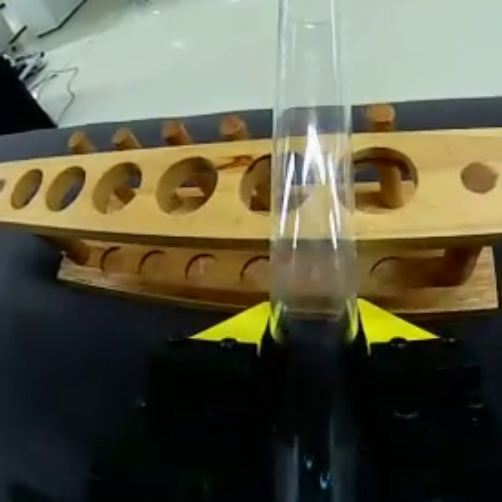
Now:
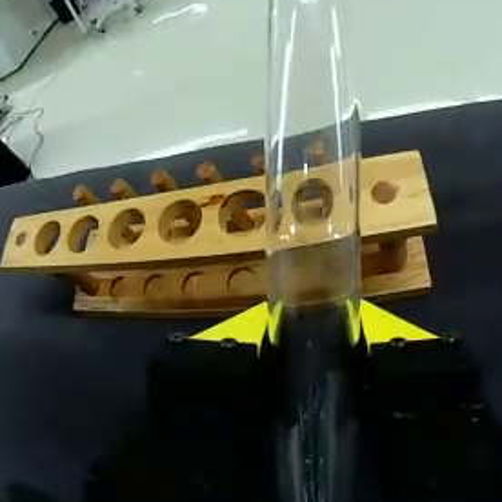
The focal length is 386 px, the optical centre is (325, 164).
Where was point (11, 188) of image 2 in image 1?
[13, 136]
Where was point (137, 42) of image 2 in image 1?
[181, 13]
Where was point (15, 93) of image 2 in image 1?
[52, 51]
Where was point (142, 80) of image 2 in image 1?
[182, 52]
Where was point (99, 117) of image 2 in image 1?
[133, 83]
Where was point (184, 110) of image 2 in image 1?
[221, 85]
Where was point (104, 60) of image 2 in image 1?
[145, 28]
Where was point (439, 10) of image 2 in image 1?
[491, 14]
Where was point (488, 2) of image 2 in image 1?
out of view
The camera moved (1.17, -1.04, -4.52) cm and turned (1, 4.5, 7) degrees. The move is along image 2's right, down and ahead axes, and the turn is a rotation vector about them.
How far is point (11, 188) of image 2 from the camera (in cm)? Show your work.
In image 1: (13, 136)
Lens distortion: too large to triangulate
Depth ≈ 32.9 cm
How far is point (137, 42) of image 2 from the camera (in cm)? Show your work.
In image 1: (181, 13)
Lens distortion: too large to triangulate
Depth ≈ 220.8 cm
